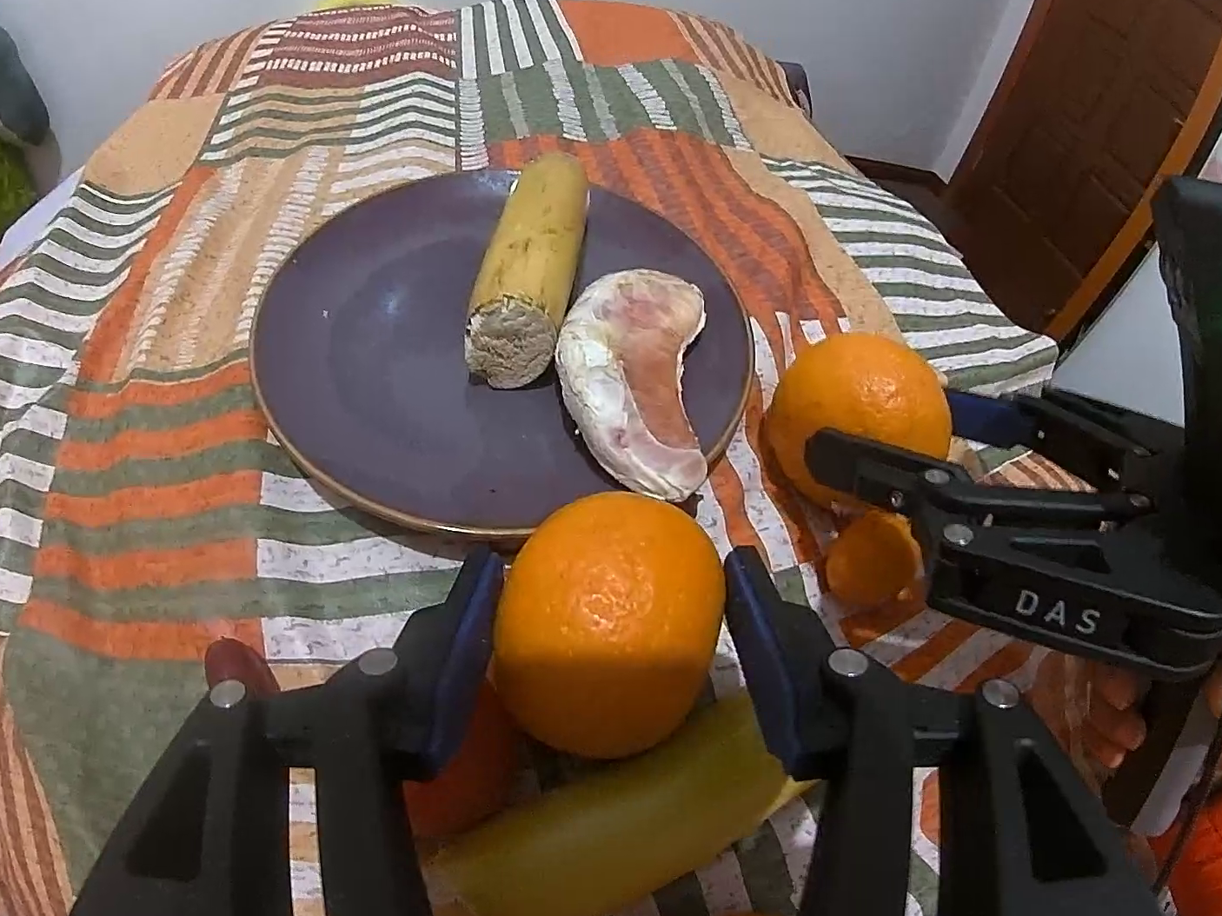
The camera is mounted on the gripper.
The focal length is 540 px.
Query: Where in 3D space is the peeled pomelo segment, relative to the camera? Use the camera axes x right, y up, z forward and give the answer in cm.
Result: 0.7, 1.5, 17.0
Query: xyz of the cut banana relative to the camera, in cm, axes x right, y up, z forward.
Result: -2.9, 5.1, 17.4
